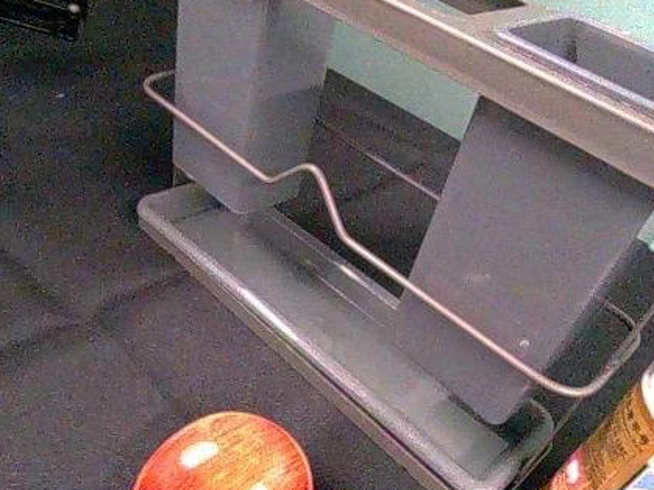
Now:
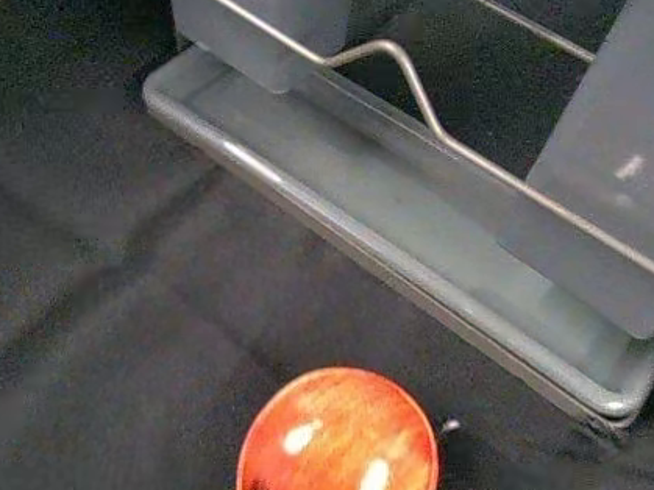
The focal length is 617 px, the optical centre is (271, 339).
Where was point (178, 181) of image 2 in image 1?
[149, 275]
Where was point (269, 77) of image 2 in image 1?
[234, 202]
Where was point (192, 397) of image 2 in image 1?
[116, 433]
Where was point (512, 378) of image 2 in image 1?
[397, 466]
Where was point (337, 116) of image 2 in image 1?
[288, 252]
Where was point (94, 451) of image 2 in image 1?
[16, 460]
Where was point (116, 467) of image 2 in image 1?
[32, 476]
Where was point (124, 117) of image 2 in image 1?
[118, 225]
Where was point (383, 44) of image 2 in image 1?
[308, 166]
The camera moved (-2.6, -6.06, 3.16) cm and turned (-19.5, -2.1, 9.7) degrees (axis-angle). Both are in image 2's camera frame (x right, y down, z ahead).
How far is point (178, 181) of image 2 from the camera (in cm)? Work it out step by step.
Match in image 1: (149, 275)
Lens distortion: small
With the camera's turn undone = (149, 275) rotated by (19.5, 2.1, -9.7) degrees = (133, 71)
Disparity in y = 71 - 181 = -110 px
Pixels from centre = 71 - 339 = -268 px
Depth = (focal length × move down - pixels from centre × move ahead) / disparity = (617 × (-6.06) - (-268) × 3.16) / (-110) = (-3739.02 - (-846.88)) / (-110) = -2892.14 / (-110) = 26.3 cm
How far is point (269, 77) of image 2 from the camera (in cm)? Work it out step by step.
Match in image 1: (234, 202)
Lens distortion: small
With the camera's turn undone = (234, 202) rotated by (19.5, 2.1, -9.7) degrees = (208, -37)
Disparity in y = -37 - 77 = -114 px
Pixels from centre = -37 - 339 = -376 px
Depth = (focal length × move down - pixels from centre × move ahead) / disparity = (617 × (-6.06) - (-376) × 3.16) / (-114) = (-3739.02 - (-1188.16)) / (-114) = -2550.86 / (-114) = 22.4 cm
